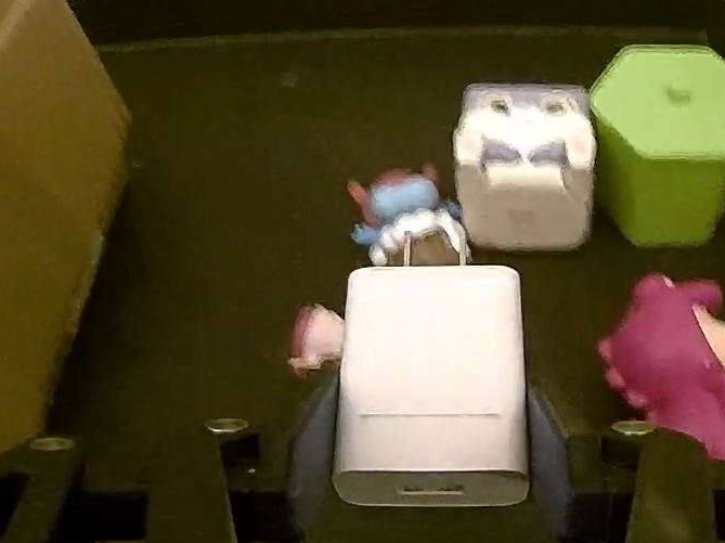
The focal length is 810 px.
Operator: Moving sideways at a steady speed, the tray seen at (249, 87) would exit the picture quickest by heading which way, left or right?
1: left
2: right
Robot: 1: left
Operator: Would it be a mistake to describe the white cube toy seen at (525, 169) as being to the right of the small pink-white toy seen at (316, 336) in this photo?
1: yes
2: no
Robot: 2: no
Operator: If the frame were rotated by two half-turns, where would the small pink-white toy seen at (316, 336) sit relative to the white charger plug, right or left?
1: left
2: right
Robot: 1: left
